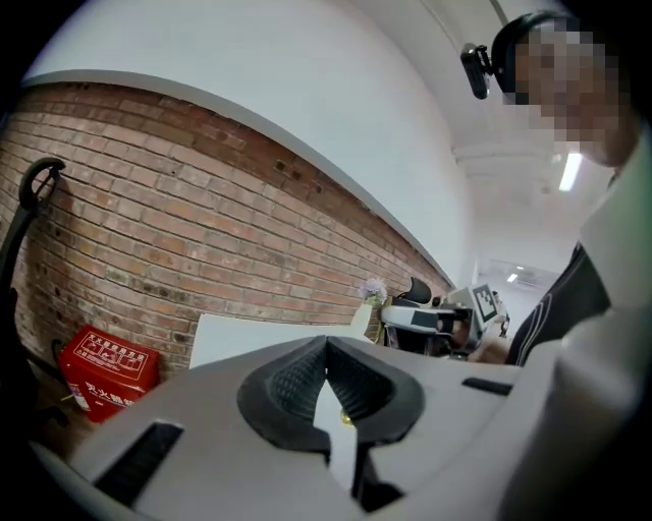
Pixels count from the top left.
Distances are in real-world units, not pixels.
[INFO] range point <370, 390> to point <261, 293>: 61.0 cm
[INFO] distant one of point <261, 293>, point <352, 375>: point <261, 293>
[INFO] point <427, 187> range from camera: 97.2 cm
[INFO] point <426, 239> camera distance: 106.0 cm
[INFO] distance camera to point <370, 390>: 6.3 cm
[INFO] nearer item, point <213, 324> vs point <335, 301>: point <213, 324>
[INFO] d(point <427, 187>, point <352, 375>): 131.5 cm
